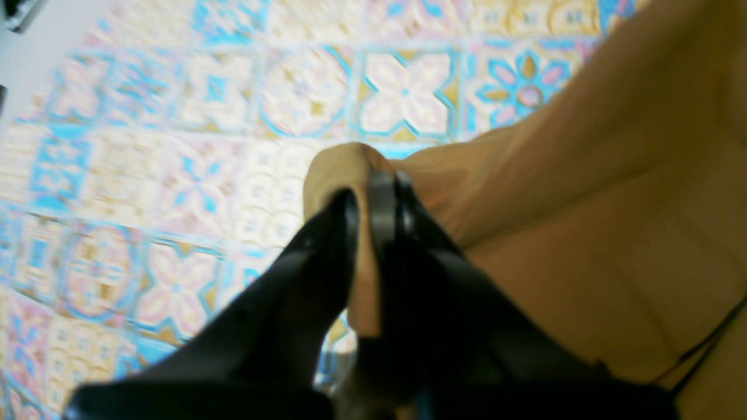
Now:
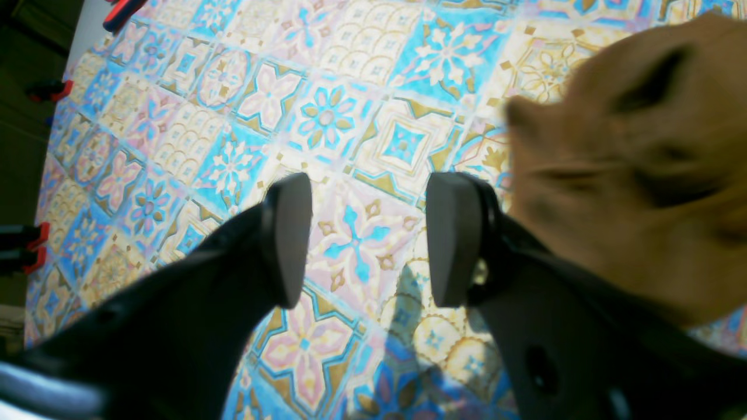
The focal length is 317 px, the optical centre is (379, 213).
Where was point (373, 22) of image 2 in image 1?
[288, 170]
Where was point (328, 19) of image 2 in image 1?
[226, 170]
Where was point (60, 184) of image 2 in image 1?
out of view
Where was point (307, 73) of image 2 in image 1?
[222, 250]
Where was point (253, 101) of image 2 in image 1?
[155, 299]
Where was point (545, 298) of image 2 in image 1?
on the gripper
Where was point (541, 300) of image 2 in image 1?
on the gripper
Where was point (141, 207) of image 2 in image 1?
out of view
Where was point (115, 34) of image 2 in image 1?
out of view
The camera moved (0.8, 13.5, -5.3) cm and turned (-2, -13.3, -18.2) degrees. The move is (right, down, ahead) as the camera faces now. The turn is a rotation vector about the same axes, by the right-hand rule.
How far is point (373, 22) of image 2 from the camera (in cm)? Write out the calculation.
Match in image 1: (288, 170)
Lens distortion: small
With the camera's turn undone = (288, 170) rotated by (2, 13.3, 18.2) degrees = (381, 146)
Disparity in y = 146 − 22 = 124 px
Pixels from centre = 146 − 213 = -67 px
Depth = (focal length × move down − pixels from centre × move ahead) ÷ disparity = (317 × 13.5 − (-67) × (-5.3)) ÷ 124 = (4279.5 − 355.1) ÷ 124 = 3924.4 ÷ 124 = 31.6 cm
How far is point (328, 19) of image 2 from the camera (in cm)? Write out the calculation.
Match in image 1: (226, 170)
Lens distortion: small
With the camera's turn undone = (226, 170) rotated by (2, 13.3, 18.2) degrees = (328, 131)
Disparity in y = 131 − 19 = 112 px
Pixels from centre = 131 − 213 = -82 px
Depth = (focal length × move down − pixels from centre × move ahead) ÷ disparity = (317 × 13.5 − (-82) × (-5.3)) ÷ 112 = (4279.5 − 434.6) ÷ 112 = 3844.9 ÷ 112 = 34.3 cm
